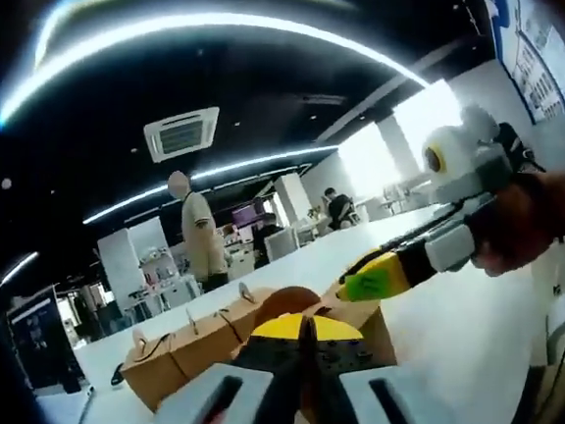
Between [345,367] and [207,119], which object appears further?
[207,119]

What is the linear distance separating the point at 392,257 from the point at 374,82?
4.000 m

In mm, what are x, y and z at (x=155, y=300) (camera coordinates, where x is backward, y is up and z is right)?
(-3162, -1640, -2481)

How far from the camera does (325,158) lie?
5.636 meters

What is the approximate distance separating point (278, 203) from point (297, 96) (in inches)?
134.23

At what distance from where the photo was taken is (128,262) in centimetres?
367.3

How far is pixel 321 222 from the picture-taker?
13.813 feet

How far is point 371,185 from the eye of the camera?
4.850 m

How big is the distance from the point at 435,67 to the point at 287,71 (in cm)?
310.8

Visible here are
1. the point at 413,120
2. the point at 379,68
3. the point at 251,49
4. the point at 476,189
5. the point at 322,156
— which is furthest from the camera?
the point at 322,156

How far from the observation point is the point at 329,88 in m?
2.840

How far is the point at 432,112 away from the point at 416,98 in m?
0.469

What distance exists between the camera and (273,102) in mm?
2754

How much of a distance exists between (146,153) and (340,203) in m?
3.346

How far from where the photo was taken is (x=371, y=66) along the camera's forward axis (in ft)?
7.975

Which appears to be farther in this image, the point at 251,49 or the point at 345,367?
the point at 251,49

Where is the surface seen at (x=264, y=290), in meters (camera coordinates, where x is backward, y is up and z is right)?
(-0.316, -0.124, -0.031)

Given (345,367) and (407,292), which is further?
(407,292)

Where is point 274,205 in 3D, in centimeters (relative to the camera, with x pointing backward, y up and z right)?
(-582.6, 17.7, -23.4)

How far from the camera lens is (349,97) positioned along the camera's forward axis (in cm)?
328.1

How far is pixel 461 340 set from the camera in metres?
0.113

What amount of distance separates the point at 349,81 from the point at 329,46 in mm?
1040

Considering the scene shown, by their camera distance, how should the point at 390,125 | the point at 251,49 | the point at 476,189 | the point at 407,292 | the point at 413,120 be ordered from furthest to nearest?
1. the point at 390,125
2. the point at 413,120
3. the point at 251,49
4. the point at 407,292
5. the point at 476,189
